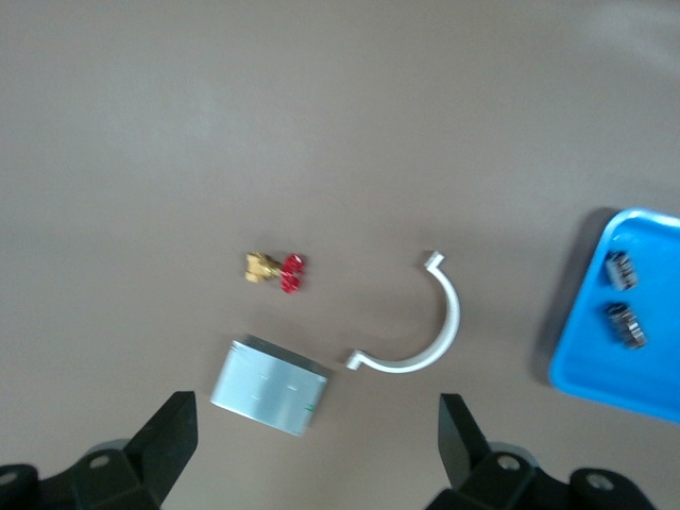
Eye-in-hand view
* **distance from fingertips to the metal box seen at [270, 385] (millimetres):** 414
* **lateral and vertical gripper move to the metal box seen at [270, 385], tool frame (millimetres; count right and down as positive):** [-89, 141]
